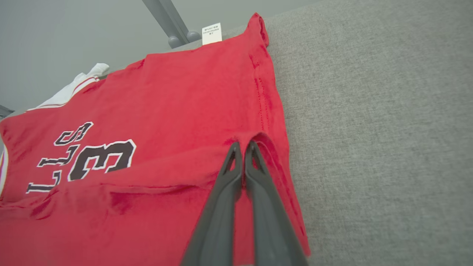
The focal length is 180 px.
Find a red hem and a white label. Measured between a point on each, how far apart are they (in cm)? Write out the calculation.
Red hem: at (273, 148), depth ≈ 11.9 cm
White label: at (212, 33), depth ≈ 24.1 cm
Difference across the image ≈ 15.4 cm
Depth difference = 24.1 − 11.9 = 12.2 cm
Straight-line distance = √(difference across the image² + depth difference²) = √(15.4² + 12.2²) = 19.6 cm
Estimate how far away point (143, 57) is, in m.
0.633
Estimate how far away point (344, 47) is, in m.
0.165
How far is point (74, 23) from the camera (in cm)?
52.3
